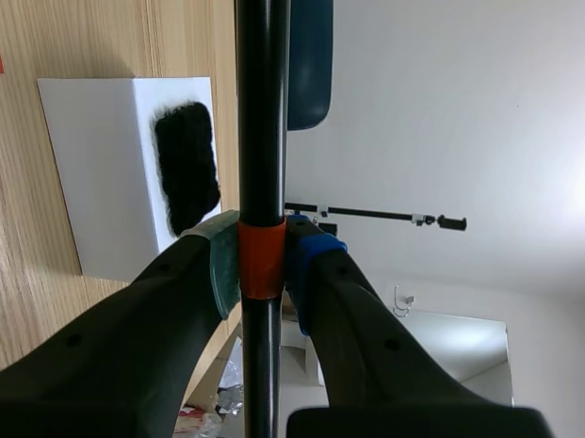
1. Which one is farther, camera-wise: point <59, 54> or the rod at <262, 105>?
Point <59, 54>.
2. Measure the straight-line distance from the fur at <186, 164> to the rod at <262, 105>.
0.22m.
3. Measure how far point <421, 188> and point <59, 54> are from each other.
1.66m.
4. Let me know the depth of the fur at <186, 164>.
0.29m.
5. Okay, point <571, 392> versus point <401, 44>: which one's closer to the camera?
Point <401, 44>.
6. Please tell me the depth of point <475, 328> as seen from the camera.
2.37m.
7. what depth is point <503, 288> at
2.38m.
